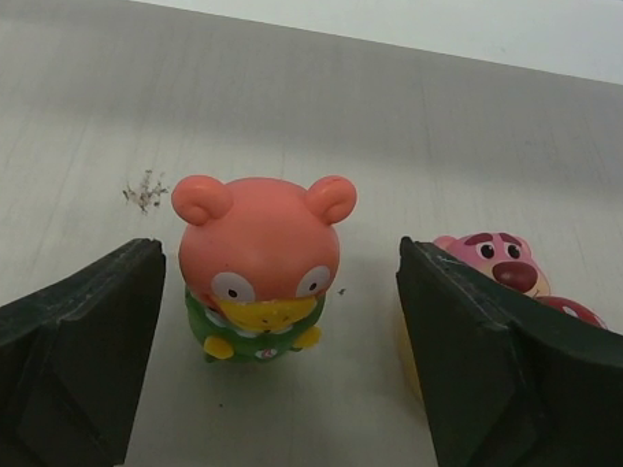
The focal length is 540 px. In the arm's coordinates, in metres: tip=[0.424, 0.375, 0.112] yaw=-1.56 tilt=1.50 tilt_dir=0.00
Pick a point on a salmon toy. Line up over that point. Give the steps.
Salmon toy: at (259, 266)
Spot straight below the gripper: (272, 229)
Offset right in the image ≈ -0.005 m
Offset up in the image ≈ -0.020 m
Image right, in the arm's axes = (cos(yaw), sin(yaw)) = (cos(-1.56), sin(-1.56)) = (0.011, -1.000)
Image up, in the arm's axes = (-sin(yaw), cos(yaw)) = (1.000, 0.011)
Move = offset right × image right + offset up × image up = -0.005 × (0.011, -1.000) + (-0.020) × (1.000, 0.011) = (-0.020, 0.005) m
New position = tip + move = (0.424, 0.375) + (-0.020, 0.005) = (0.404, 0.380) m
Length of the move = √((-0.020)² + 0.005²) = 0.021 m
Lined up already (within 0.02 m)? 0.021 ≥ 0.02, so no
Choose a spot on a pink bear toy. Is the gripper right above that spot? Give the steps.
Pink bear toy: at (505, 262)
Spot straight below the gripper: (272, 229)
Offset right in the image ≈ 0.070 m
Offset up in the image ≈ -0.004 m
Image right, in the arm's axes = (cos(yaw), sin(yaw)) = (cos(-1.56), sin(-1.56)) = (0.011, -1.000)
Image up, in the arm's axes = (-sin(yaw), cos(yaw)) = (1.000, 0.011)
Move = offset right × image right + offset up × image up = 0.070 × (0.011, -1.000) + (-0.004) × (1.000, 0.011) = (-0.003, -0.070) m
New position = tip + move = (0.424, 0.375) + (-0.003, -0.070) = (0.421, 0.305) m
Length of the move = √((-0.003)² + (-0.070)²) = 0.070 m
Lined up (within 0.02 m)? 0.070 ≥ 0.02, so no
